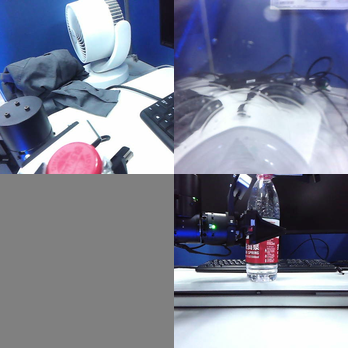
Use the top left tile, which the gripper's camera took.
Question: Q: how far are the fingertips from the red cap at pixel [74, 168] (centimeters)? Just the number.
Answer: 0.5

